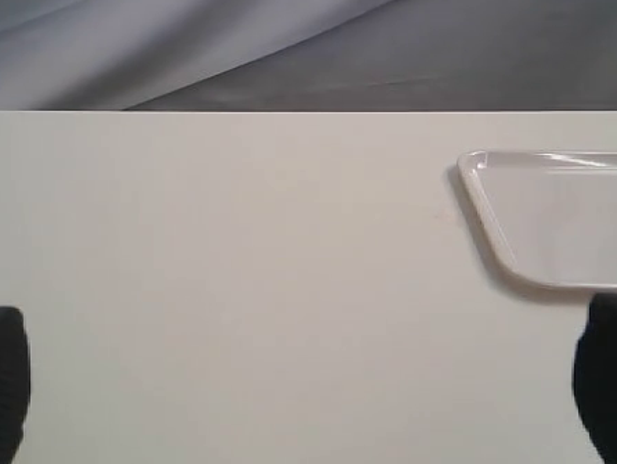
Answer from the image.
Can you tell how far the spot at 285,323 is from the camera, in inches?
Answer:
About 16.4 inches from the camera.
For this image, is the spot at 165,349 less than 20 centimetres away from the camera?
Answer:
No
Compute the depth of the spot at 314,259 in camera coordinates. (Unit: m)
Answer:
The camera is 0.471 metres from the spot at 314,259.
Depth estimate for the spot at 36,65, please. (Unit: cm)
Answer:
I'd say 106.6 centimetres.
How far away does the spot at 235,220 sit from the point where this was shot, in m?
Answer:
Around 0.511 metres.
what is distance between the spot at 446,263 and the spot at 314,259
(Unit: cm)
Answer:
~9.0 centimetres
